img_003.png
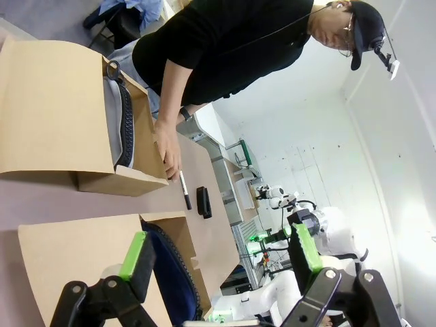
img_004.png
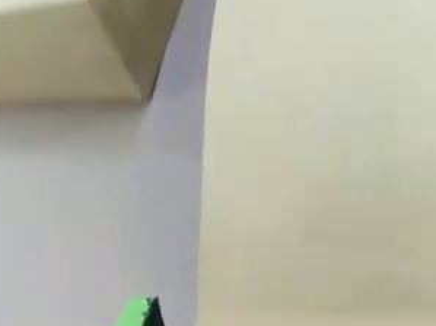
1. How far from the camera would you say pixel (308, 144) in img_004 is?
roughly 0.20m
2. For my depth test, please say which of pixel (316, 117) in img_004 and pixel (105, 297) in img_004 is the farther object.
pixel (105, 297) in img_004
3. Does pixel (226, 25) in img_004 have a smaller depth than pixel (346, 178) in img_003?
yes
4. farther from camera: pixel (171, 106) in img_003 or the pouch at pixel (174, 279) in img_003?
pixel (171, 106) in img_003
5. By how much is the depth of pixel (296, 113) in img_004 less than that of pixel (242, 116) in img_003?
3.14m
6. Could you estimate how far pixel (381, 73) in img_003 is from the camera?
roughly 2.18m
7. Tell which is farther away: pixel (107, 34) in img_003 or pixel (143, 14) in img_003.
pixel (107, 34) in img_003
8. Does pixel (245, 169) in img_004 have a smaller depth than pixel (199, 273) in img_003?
yes
